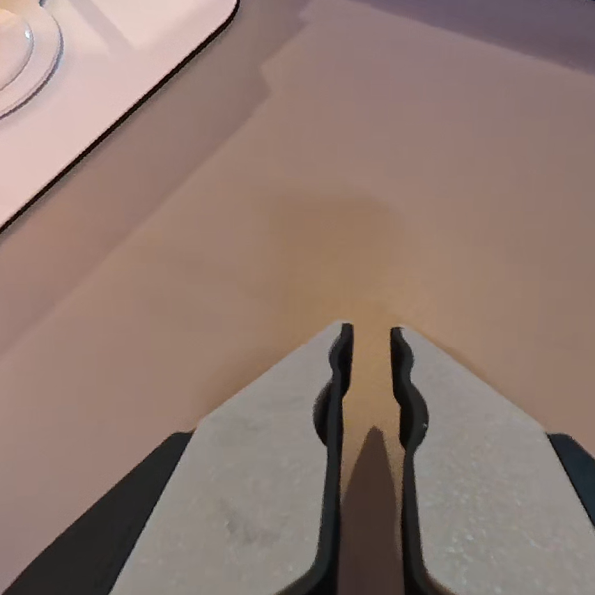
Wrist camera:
(1) Would you say the spot at (315,260) lies more than 0.5m from where the camera is? Answer in JSON.
Solution: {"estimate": false}
(2) how far the spot at (217,111) from the spot at (329,70)
Use m. Answer in JSON.
Solution: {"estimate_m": 0.052}
(3) Based on this photo, what's the distance between the spot at (184,246) and the spot at (94,435)? Use m. Answer in JSON.
Solution: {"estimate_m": 0.079}
